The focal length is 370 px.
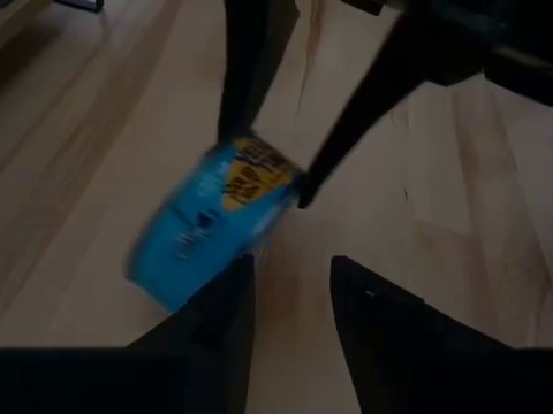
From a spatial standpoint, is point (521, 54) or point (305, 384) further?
point (305, 384)

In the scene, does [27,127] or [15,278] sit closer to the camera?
[15,278]

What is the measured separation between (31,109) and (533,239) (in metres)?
0.35

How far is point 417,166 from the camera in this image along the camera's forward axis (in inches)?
11.11

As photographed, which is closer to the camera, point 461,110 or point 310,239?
point 310,239

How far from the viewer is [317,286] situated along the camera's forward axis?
0.680 ft

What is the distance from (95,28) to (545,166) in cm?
38.8

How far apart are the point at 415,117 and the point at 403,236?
0.12 metres

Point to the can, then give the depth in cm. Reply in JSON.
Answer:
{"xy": [203, 230], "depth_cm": 12.1}

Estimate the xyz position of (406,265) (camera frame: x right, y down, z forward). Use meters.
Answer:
(0.078, 0.035, 0.228)

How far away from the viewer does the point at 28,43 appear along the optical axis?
27.0cm

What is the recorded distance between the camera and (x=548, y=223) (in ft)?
0.91

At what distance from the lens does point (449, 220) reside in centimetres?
25.7

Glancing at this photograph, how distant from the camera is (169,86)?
0.903 feet

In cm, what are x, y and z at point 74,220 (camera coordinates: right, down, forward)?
(-11.1, 0.7, 19.9)

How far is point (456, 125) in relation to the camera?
32.2cm

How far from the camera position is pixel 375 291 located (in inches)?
3.22

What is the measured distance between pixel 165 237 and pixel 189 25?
0.27 m
